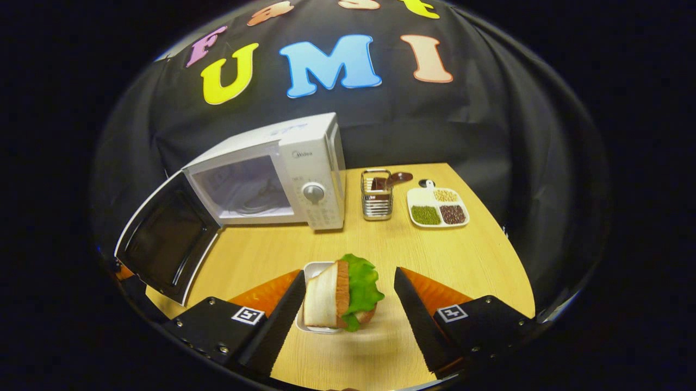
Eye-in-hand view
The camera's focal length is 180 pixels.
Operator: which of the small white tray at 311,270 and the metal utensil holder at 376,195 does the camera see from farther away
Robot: The metal utensil holder
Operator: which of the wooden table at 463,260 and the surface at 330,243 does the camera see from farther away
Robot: The surface at 330,243
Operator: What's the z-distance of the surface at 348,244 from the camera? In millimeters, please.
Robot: Approx. 375mm
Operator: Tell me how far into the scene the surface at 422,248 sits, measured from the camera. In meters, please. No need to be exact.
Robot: Approx. 0.33m
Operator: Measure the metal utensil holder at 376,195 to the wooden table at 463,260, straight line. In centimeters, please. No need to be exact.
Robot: Approx. 25cm
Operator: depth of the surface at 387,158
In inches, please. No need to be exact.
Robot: Approx. 25in
